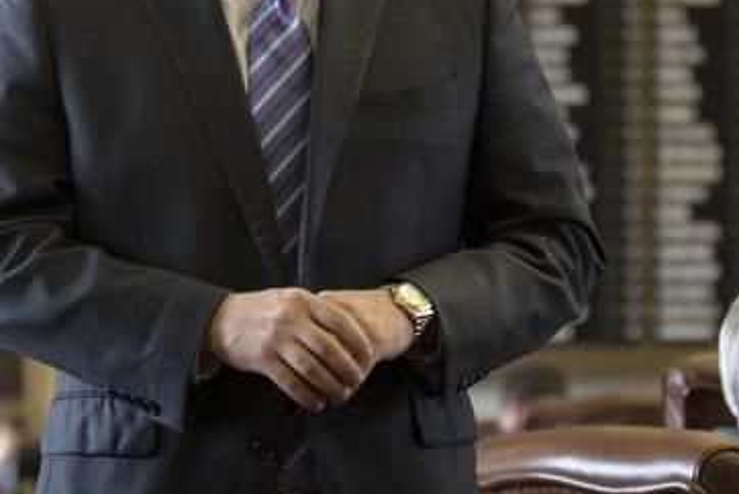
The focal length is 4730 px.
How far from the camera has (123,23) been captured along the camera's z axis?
5432mm

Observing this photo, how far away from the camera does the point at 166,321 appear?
499 cm

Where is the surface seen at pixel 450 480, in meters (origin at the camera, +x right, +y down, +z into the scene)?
(0.09, 0.26, 5.33)

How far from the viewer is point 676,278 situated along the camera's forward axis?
59.3 feet

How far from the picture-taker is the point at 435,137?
544 centimetres

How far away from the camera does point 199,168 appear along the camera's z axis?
5303 mm

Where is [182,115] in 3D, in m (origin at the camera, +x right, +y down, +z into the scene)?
(-0.21, -0.15, 5.34)

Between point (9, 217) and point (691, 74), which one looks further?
point (691, 74)

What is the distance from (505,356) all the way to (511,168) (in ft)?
1.01

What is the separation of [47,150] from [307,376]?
0.64 metres

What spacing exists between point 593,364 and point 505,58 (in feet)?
40.8

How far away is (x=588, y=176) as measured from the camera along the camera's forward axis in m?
17.8

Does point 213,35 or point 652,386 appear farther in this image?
point 652,386

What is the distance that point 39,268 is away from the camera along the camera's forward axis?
16.8ft

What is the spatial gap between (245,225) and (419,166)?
0.77 feet

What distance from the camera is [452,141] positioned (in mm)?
5472

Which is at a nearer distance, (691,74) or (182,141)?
(182,141)

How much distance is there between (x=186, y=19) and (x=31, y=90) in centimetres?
21

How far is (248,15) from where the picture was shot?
18.3 feet

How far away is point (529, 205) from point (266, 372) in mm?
697

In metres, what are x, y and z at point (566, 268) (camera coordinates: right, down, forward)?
(0.23, 0.02, 5.49)
